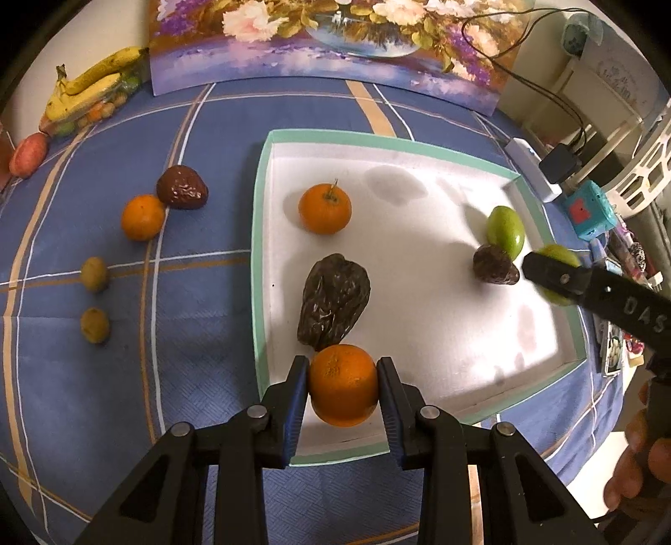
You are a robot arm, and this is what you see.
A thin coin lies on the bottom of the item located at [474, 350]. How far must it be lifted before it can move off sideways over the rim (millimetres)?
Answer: 25
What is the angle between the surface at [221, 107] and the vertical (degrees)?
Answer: 90
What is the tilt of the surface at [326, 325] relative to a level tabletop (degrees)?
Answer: 25
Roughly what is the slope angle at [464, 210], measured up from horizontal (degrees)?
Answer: 1
